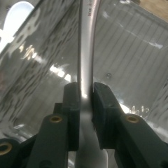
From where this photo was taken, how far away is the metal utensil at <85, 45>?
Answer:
8.7 cm
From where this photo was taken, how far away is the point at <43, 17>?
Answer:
16.5 cm
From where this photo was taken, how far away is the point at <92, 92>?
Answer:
8.9 cm
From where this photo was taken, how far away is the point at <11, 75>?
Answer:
17.3 cm
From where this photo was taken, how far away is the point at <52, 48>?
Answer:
21.5 cm
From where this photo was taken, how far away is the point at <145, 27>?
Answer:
24.0 cm
